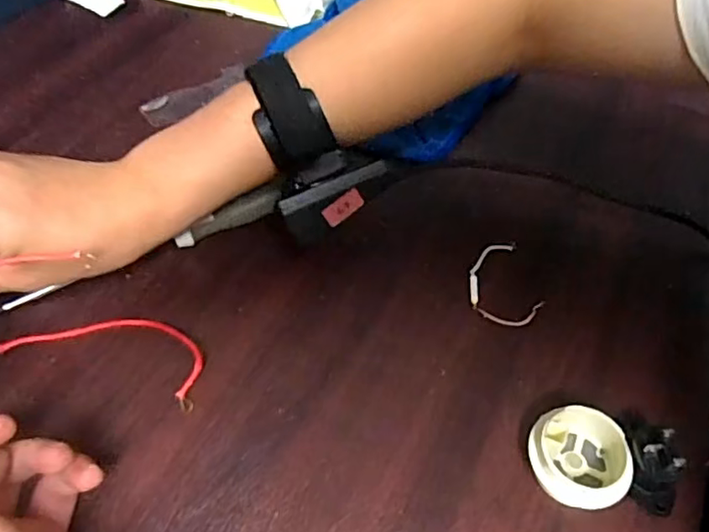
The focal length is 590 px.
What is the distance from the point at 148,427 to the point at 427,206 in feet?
0.653

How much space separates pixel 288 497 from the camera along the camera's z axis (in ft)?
0.910

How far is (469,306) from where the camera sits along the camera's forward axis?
341mm

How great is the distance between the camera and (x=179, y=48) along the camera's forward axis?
505 millimetres

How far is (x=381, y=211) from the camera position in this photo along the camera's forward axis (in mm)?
364

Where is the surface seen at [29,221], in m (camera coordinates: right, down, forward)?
(-0.144, -0.020, 0.275)

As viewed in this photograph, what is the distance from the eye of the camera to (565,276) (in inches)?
14.06

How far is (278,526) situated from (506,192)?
0.234 meters

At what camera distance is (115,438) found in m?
0.293

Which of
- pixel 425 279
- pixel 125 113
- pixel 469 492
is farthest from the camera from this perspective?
pixel 125 113

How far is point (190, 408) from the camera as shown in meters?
0.301

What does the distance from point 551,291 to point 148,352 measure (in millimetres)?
230

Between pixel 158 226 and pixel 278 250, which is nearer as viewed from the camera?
pixel 158 226

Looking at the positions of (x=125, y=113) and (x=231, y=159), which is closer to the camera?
(x=231, y=159)

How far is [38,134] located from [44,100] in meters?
0.034

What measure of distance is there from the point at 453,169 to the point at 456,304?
0.287 feet

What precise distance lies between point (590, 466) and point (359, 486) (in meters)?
0.112

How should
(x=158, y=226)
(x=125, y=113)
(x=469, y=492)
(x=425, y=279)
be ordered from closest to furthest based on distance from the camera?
(x=469, y=492)
(x=158, y=226)
(x=425, y=279)
(x=125, y=113)

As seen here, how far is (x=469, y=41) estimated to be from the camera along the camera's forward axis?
30.3 centimetres

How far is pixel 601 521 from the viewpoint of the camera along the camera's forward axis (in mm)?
267

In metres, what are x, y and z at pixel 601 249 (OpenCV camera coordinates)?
(0.158, -0.010, 0.369)

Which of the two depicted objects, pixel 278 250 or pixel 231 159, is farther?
pixel 278 250

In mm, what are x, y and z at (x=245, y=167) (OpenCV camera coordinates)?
(-57, -51, 314)
